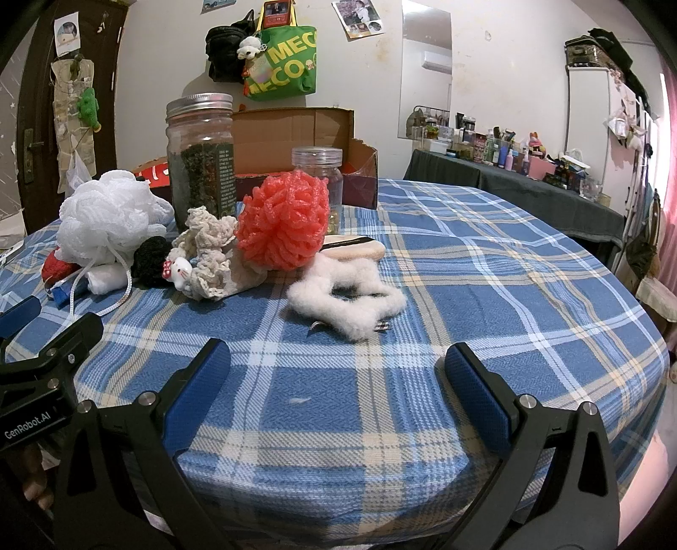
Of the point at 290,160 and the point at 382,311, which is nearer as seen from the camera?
the point at 382,311

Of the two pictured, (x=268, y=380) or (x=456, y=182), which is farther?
(x=456, y=182)

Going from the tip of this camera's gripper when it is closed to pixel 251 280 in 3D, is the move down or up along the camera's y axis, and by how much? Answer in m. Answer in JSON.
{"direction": "up", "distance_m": 0.030}

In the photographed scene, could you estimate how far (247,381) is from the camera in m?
0.095

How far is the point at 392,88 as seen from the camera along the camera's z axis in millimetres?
1108

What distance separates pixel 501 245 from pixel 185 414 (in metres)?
0.272

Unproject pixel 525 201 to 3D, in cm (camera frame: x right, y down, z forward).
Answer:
(66.8, -24.1, 72.1)

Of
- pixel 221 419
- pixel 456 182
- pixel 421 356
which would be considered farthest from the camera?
pixel 456 182

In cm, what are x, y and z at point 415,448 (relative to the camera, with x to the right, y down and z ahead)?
(2.7, 6.1, 7.1)

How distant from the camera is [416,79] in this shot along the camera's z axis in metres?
1.078

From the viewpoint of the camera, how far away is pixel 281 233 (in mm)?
127

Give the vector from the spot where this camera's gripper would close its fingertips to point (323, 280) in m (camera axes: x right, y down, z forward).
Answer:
(-0.008, -0.031, 0.012)

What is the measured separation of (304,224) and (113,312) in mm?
139

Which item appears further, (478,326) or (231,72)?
(231,72)

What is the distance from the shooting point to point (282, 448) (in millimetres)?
71

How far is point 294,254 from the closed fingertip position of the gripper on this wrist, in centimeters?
5.0

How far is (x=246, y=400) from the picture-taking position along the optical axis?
0.284 ft

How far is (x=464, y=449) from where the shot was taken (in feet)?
0.222

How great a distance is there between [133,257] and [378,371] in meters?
0.177

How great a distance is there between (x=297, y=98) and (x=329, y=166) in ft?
4.081

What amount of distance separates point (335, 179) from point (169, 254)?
0.441 feet

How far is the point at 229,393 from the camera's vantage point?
3.49 inches

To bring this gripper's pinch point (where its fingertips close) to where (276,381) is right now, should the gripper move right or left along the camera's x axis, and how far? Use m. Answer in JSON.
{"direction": "left", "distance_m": 0.025}

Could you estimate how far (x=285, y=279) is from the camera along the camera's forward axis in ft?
0.545

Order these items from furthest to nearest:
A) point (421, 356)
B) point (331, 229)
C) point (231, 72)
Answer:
point (231, 72) > point (331, 229) > point (421, 356)

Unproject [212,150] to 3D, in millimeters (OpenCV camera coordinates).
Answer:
(-93, -89, 166)

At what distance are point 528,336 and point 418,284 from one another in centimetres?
8.0
